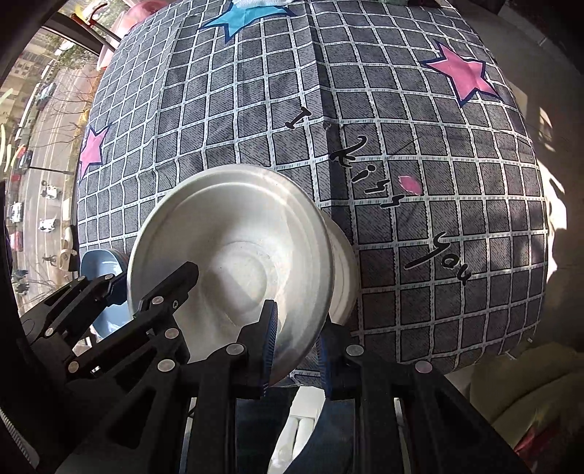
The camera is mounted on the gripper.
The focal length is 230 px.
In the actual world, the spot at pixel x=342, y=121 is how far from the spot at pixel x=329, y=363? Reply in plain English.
The distance of the spot at pixel x=342, y=121 from the spot at pixel x=329, y=363 is about 20.7 cm.
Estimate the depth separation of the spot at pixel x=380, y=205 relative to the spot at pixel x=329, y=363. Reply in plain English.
The front-to-back separation from the spot at pixel x=329, y=363 back to the spot at pixel x=380, y=205 is 11.9 cm.
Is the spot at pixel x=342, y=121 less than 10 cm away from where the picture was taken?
no
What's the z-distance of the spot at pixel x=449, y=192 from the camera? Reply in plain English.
From the lens, the spot at pixel x=449, y=192 is about 17.8 cm away.
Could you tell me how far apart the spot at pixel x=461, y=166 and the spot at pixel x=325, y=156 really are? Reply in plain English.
The real-world distance between the spot at pixel x=461, y=166 and the spot at pixel x=325, y=156 is approximately 14.5 cm.
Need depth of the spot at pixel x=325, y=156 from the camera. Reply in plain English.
The spot at pixel x=325, y=156 lies at roughly 19.3 cm from the camera.
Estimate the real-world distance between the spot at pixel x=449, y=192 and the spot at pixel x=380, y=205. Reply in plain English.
The direct distance between the spot at pixel x=449, y=192 and the spot at pixel x=380, y=205 works out to 7.7 cm.
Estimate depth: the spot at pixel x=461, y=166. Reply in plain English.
Relative to the camera, the spot at pixel x=461, y=166 sits at a depth of 17.2 cm.
